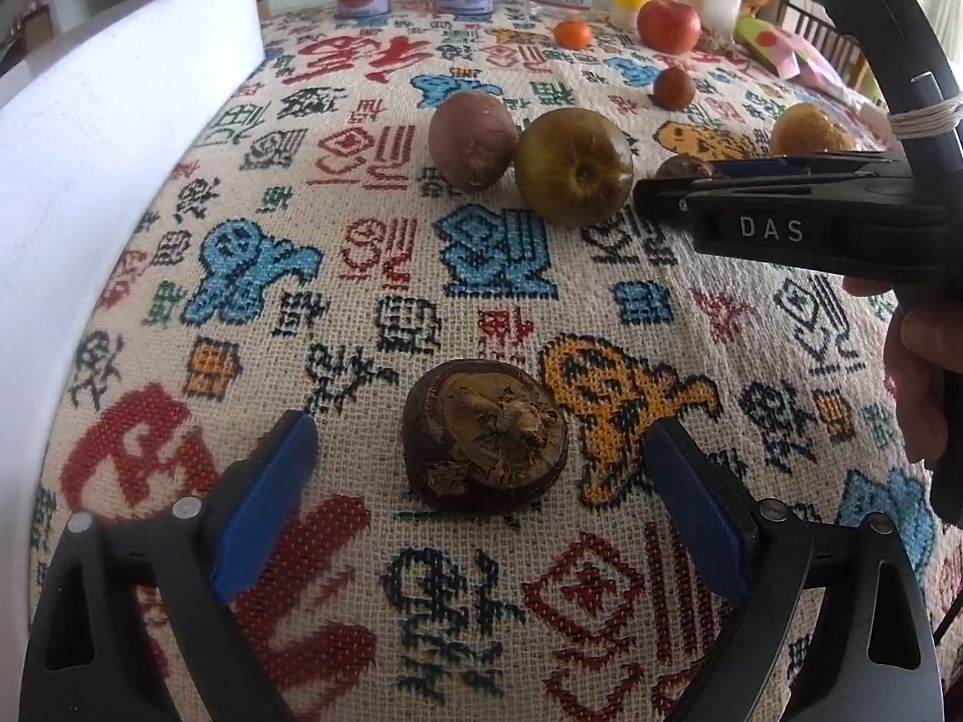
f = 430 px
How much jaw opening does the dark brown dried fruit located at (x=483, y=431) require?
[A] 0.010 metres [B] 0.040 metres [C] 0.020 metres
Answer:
B
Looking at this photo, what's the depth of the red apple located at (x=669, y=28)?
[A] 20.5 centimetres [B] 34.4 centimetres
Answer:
B
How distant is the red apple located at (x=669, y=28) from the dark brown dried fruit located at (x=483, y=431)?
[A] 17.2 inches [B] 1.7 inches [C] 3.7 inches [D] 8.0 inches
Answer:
A
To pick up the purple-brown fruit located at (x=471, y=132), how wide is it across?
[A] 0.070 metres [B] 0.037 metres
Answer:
B
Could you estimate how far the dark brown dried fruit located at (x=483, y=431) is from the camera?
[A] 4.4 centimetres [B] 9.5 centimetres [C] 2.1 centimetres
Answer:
B
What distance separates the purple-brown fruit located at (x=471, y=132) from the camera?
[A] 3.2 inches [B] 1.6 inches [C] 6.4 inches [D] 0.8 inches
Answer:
C
